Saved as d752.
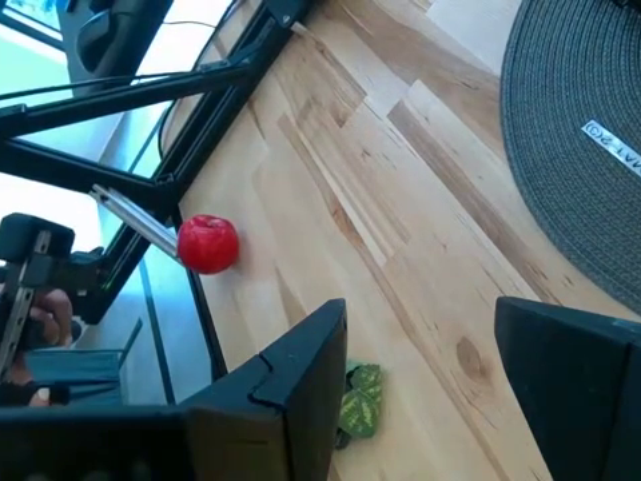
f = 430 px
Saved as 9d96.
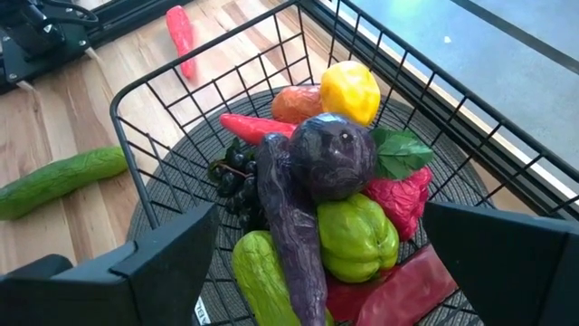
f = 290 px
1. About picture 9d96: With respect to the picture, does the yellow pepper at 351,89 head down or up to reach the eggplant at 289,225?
down
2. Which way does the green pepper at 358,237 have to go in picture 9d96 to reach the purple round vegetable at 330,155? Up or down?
up
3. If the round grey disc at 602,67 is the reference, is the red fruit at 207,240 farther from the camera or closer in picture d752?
farther
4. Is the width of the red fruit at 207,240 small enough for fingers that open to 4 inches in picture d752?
yep
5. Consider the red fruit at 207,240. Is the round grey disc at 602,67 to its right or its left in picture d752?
right
